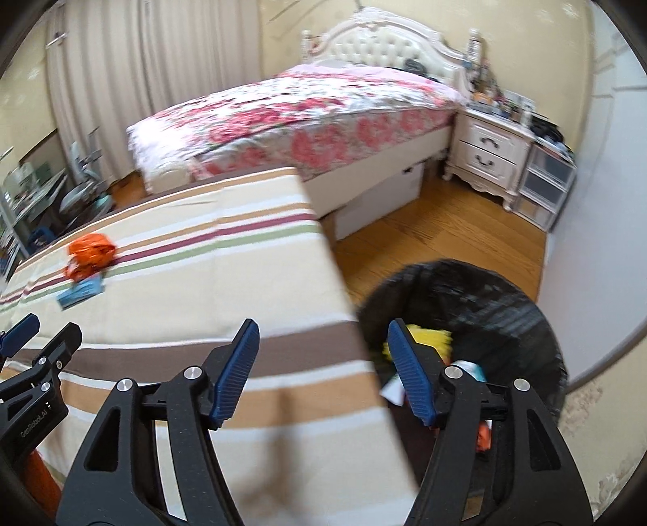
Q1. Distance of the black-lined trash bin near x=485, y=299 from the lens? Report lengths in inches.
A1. 10.8 in

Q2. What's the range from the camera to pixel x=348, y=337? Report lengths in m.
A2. 0.154 m

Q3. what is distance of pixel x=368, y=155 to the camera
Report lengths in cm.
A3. 89.1 cm

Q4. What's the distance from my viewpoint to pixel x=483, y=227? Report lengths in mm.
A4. 1209 mm

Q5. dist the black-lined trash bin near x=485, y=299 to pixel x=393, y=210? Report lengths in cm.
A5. 109.4 cm

